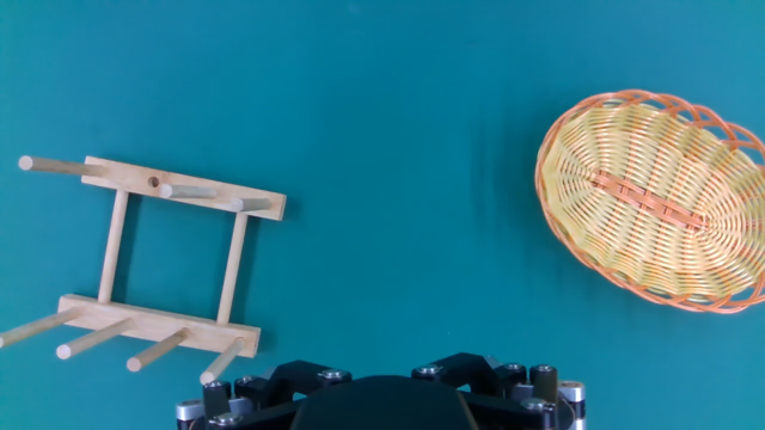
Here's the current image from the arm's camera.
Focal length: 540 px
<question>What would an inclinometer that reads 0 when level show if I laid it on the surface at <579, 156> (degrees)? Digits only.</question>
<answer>8</answer>
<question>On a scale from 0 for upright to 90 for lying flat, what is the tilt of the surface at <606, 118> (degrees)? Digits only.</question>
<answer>51</answer>
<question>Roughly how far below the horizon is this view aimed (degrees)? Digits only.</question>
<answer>89</answer>
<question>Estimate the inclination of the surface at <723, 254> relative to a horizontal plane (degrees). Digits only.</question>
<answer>16</answer>
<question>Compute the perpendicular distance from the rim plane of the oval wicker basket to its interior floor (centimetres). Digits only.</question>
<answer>3</answer>
